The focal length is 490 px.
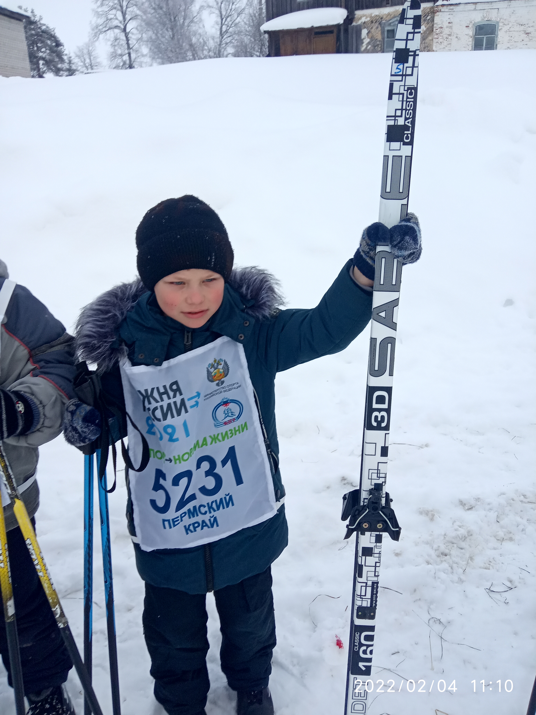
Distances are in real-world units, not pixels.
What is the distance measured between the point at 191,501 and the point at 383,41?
20637mm

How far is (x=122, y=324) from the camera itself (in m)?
1.55

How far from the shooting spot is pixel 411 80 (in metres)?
1.37

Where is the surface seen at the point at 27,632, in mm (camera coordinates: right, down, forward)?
(-842, 965, 1714)

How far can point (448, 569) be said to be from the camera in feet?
8.14

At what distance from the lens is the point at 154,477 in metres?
1.60

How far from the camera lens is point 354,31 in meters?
17.7

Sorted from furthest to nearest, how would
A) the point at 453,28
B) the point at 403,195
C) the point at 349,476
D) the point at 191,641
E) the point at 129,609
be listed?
the point at 453,28 > the point at 349,476 > the point at 129,609 > the point at 191,641 > the point at 403,195

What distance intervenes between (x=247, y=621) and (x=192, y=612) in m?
0.20

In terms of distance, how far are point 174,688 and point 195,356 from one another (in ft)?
3.87

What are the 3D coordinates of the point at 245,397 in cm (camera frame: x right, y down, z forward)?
(-7, 13, 160)

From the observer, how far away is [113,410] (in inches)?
59.8

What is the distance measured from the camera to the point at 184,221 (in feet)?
4.76

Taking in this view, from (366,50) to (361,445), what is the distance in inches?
748

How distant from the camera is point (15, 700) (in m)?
1.52

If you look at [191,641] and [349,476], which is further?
[349,476]

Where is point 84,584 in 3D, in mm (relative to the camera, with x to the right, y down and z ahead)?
(-710, 876, 1890)

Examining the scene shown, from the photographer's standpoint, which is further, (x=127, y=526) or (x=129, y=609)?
(x=129, y=609)

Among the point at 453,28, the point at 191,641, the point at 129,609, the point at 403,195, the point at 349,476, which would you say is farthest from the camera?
the point at 453,28

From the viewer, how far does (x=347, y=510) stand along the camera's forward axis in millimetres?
1535

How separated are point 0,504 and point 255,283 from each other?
994mm

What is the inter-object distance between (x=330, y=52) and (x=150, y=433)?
20.5 metres

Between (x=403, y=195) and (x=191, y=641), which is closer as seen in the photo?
(x=403, y=195)
